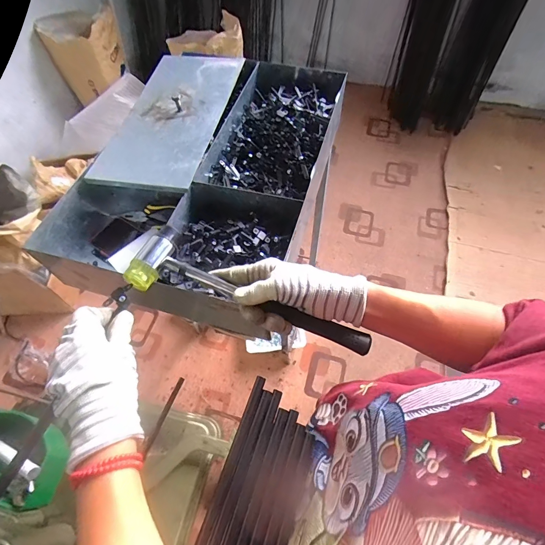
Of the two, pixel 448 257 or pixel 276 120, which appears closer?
pixel 276 120

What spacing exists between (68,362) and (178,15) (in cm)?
240.4

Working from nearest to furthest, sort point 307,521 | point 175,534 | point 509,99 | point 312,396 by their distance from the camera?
point 307,521 < point 175,534 < point 312,396 < point 509,99

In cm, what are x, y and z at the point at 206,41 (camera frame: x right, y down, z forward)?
(-30.7, -107.8, 156.9)

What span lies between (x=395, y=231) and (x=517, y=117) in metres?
1.35

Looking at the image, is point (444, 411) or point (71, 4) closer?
point (444, 411)

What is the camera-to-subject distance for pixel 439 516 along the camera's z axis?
16.1cm

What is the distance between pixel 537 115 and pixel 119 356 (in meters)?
2.89

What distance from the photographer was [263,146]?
0.67 metres

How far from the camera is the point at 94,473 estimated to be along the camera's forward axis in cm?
24.7

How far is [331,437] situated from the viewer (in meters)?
0.29

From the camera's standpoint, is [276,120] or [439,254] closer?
[276,120]

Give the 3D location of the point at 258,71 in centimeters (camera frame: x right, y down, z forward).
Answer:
(-3.3, -46.2, 77.2)

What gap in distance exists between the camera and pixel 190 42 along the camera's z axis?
160.0 cm

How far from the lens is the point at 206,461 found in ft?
3.61

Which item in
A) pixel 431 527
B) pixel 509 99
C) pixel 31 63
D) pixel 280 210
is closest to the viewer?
pixel 431 527

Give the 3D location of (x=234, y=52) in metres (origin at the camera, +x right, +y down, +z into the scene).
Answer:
(-0.172, -0.987, 1.511)

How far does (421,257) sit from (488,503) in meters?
1.56

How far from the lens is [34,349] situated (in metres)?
1.33

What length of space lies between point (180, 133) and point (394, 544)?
2.192ft

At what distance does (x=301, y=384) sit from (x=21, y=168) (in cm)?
166.2

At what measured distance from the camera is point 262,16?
6.505 ft

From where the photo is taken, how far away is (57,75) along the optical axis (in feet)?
5.34
